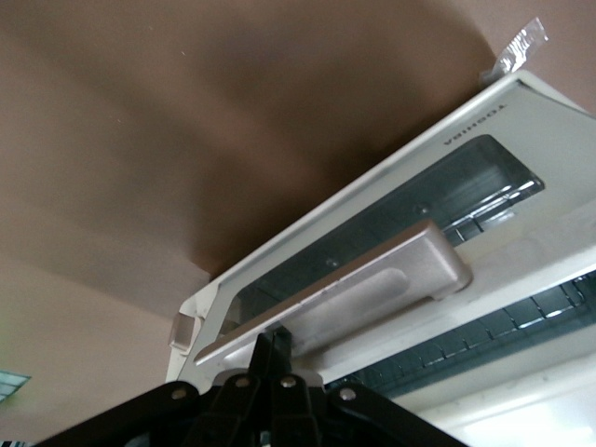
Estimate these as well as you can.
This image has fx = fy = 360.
Looking at point x=536, y=406 and point x=439, y=118, the one further back is point x=439, y=118.
Depth comparison of the oven door @ x=391, y=219 and point x=289, y=223: the farther is point x=289, y=223.
In this photo, of point x=87, y=321 and point x=536, y=340, the more distant one is point x=87, y=321.
